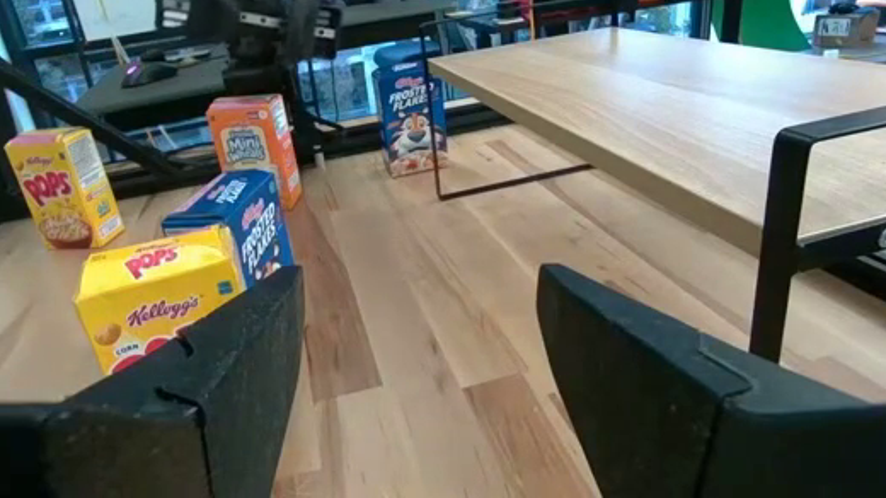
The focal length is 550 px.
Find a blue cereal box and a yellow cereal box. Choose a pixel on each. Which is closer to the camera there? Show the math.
Blue cereal box: at (408, 137), depth: about 65.5 cm
Yellow cereal box: at (55, 162), depth: about 55.0 cm
Depths: 55.0 < 65.5
Closer to the camera: yellow cereal box
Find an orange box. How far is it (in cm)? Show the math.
Pixel: (249, 121)
Edges: (220, 162), (292, 143)
Apparent size = sqrt((292 - 220)^2 + (162 - 143)^2) = 74 px
True size: about 8.1 cm
Distance from the camera = focal length * true size / apparent size = 550 * 8.1 / 74 = 60.2 cm
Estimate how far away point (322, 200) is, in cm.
63.1
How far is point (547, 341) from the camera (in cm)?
10.0
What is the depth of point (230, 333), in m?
0.076
